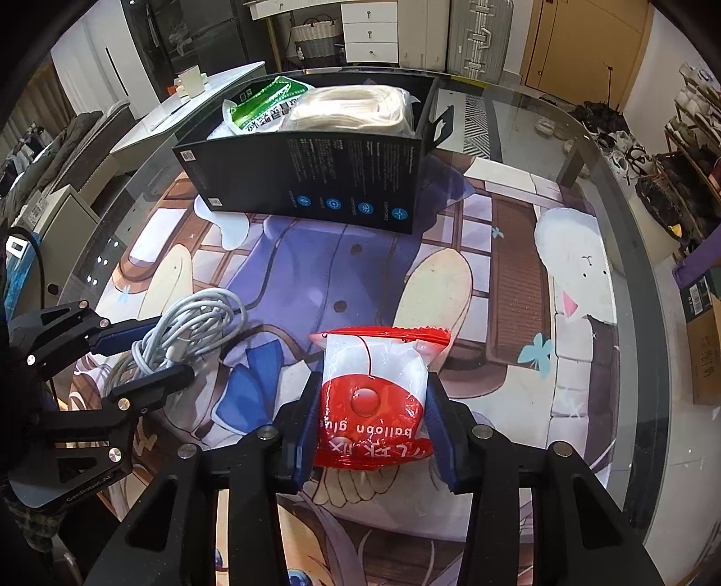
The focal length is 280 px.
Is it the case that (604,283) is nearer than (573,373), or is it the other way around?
(573,373)

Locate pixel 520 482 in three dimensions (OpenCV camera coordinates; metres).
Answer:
(0.045, 0.052, 0.064)

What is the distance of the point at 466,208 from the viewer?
0.613 feet

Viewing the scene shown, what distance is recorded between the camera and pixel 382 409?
0.339 ft

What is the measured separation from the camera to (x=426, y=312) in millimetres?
155

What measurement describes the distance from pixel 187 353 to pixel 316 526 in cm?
11.9

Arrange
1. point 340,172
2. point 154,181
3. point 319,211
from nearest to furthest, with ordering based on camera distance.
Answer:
point 340,172 → point 319,211 → point 154,181

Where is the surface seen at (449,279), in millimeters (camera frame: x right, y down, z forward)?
(45, -20, 163)

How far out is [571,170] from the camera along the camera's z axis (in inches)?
13.01

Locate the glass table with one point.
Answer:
[631, 235]

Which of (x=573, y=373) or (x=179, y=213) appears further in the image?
(x=179, y=213)

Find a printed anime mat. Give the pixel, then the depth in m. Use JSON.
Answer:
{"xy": [518, 280], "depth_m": 0.161}

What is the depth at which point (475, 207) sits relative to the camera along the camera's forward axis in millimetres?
187

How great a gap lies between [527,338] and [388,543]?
138 mm

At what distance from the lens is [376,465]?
0.10m

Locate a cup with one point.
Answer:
[192,81]

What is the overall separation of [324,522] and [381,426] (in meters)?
0.07

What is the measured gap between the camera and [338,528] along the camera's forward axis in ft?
0.35

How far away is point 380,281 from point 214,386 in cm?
11.8

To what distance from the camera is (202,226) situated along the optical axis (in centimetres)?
19.3
